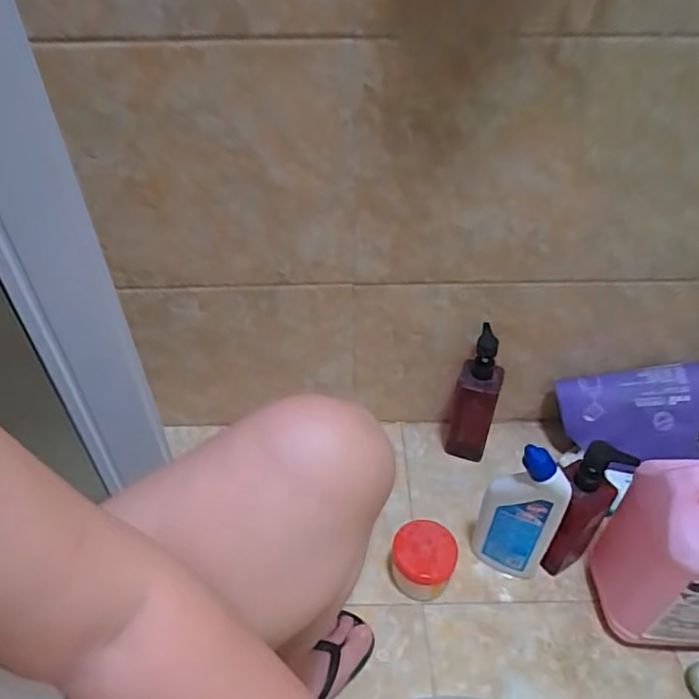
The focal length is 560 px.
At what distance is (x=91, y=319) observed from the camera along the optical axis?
41.9 cm

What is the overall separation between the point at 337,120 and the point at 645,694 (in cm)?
63.1

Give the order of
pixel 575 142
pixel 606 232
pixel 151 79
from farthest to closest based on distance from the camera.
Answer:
pixel 606 232
pixel 575 142
pixel 151 79

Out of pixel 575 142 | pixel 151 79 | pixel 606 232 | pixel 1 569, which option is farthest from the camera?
pixel 606 232

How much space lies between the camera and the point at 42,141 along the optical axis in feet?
1.03

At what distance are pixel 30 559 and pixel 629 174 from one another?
1.845 feet

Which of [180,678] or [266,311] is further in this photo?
[266,311]

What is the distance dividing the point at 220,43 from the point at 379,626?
0.58 meters

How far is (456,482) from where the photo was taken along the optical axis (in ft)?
2.43

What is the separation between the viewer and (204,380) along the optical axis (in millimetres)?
685

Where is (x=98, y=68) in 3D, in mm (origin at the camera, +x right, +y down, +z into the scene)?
(-168, -188, 378)

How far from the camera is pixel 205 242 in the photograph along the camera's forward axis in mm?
538

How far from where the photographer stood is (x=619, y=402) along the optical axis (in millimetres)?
695

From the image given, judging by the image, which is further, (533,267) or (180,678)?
(533,267)

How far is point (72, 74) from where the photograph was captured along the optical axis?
15.28 inches

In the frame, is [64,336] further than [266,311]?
No

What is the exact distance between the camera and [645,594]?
56.3 cm

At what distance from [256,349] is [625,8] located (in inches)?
19.07

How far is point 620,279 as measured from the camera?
627mm

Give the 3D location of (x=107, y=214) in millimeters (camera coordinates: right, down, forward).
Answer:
(-216, -121, 504)

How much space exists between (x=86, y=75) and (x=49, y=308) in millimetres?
162

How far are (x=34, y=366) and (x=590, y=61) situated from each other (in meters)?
0.51

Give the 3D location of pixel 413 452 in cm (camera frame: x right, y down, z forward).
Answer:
(8.5, 13.7, 75.1)
